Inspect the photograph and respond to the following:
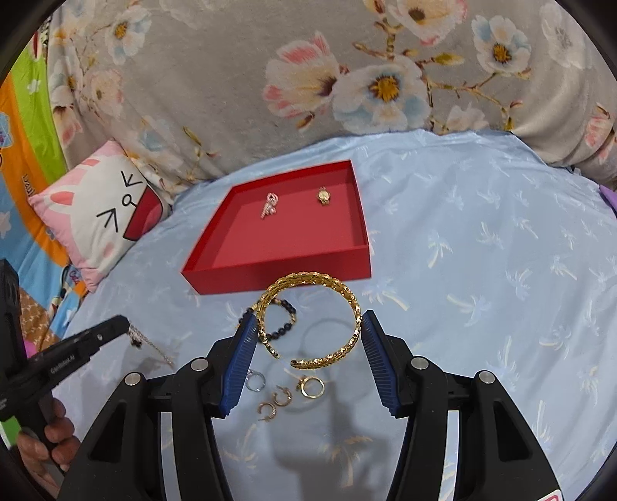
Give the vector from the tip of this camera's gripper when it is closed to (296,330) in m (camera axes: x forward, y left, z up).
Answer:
(0.114, 0.015, -0.038)

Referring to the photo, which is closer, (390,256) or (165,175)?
(390,256)

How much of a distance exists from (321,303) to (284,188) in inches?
10.76

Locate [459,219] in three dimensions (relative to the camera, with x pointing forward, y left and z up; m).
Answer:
(0.287, -0.210, 0.056)

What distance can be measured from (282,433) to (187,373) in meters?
0.15

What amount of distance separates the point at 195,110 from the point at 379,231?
1.656 ft

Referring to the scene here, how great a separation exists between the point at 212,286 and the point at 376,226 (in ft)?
0.79

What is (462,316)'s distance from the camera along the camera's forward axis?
198 millimetres

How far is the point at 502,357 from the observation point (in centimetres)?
15.3

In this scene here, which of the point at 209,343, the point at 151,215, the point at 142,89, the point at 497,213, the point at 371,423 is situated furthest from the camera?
the point at 151,215

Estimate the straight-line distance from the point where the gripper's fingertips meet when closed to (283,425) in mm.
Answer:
118

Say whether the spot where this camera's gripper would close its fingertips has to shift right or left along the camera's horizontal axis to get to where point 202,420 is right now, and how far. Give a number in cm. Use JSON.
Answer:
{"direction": "left", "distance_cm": 3.1}

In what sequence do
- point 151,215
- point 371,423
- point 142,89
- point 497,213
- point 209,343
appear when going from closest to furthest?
point 371,423 < point 209,343 < point 497,213 < point 142,89 < point 151,215

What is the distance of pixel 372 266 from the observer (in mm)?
281

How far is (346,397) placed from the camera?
0.18 m

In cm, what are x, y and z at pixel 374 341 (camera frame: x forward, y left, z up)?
(9.4, -2.7, -3.5)

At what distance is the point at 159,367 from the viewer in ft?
0.78

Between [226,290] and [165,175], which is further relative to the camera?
[165,175]

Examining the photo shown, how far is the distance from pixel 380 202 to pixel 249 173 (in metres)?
0.35

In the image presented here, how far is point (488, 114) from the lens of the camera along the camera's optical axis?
36.8cm

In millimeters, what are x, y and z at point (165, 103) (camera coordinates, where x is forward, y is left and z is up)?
(413, 356, 385)

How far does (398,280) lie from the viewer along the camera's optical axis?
25.4cm

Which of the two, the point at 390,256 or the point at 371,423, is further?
the point at 390,256

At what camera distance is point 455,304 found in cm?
21.1

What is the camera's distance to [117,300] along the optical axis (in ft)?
1.20

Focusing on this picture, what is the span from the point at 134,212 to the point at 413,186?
0.68m

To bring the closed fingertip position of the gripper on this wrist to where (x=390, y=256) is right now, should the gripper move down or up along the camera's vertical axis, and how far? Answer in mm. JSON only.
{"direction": "up", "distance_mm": 40}
